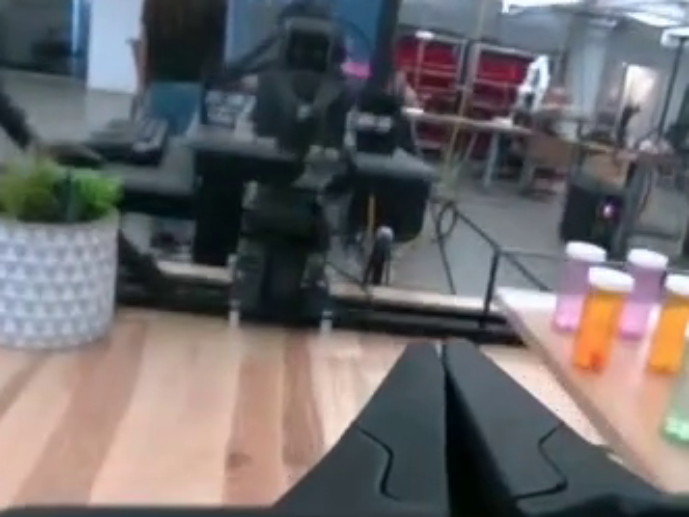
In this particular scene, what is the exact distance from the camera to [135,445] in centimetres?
52.6

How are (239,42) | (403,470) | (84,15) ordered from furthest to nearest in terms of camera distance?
(84,15), (239,42), (403,470)

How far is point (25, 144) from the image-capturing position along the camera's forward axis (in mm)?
718

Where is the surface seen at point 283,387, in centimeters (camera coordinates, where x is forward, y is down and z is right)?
(65.5, 12.5, -5.9)

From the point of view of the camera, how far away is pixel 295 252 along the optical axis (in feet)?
2.608

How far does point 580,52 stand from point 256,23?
4.129m

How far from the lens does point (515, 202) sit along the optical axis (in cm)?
506.9

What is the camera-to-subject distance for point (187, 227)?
1.195m

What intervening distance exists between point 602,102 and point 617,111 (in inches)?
4.92

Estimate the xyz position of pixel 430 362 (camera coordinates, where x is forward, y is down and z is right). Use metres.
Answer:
(0.096, 0.015, 0.012)

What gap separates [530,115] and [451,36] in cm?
82.8

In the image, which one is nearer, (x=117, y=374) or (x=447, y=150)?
(x=117, y=374)

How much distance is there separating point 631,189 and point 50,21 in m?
4.298

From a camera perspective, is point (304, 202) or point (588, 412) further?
point (304, 202)

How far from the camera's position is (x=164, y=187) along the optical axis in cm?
114.3

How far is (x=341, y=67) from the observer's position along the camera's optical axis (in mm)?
654

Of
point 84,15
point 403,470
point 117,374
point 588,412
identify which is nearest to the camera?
point 403,470

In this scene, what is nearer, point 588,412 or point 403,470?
point 403,470

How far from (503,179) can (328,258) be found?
4416mm

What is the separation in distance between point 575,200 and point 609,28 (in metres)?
1.276

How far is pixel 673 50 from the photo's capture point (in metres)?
4.797

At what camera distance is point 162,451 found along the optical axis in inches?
20.53

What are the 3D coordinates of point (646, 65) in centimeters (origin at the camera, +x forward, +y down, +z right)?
(484.1, -142.4, 222.9)
